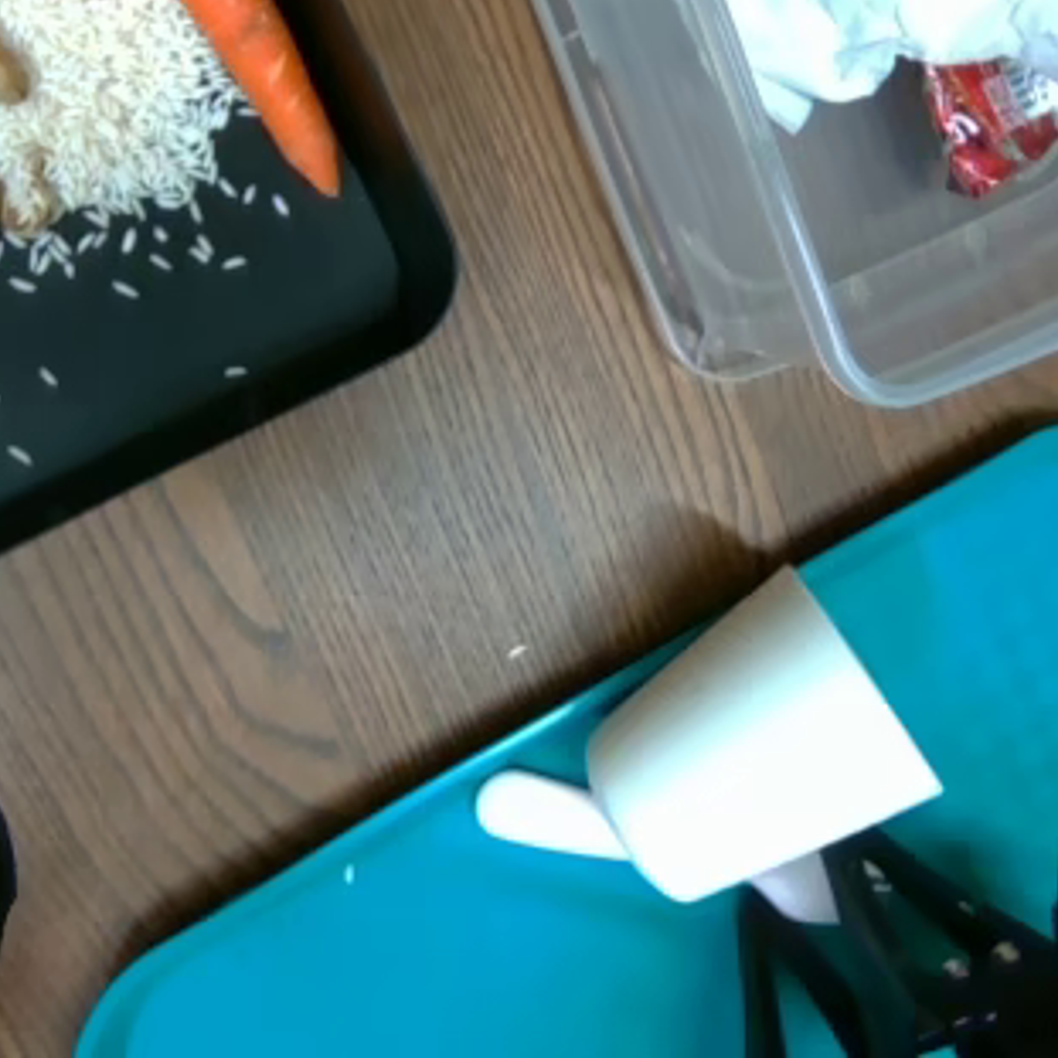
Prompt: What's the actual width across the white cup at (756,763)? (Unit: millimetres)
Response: Roughly 86 mm.

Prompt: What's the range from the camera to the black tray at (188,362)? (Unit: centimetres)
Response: Roughly 31.6 cm.

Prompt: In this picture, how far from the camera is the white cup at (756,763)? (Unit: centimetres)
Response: Roughly 30.9 cm.

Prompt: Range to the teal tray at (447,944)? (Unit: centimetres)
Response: Roughly 35.8 cm.

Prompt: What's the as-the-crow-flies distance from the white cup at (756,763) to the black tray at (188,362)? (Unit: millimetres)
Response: Roughly 197 mm.

